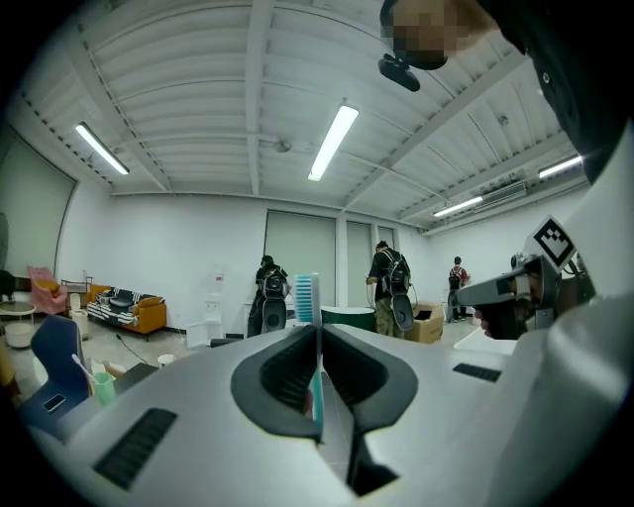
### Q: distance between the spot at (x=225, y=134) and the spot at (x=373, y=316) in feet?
12.4

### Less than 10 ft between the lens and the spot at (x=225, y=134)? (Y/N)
Y

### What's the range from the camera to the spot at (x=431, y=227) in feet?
13.3

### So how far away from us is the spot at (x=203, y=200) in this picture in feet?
8.1

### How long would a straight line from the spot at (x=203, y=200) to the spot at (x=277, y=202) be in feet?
5.0

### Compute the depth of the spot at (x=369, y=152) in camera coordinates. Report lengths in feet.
6.0

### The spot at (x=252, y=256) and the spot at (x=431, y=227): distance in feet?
16.9

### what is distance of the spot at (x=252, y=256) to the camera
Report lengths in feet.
8.7

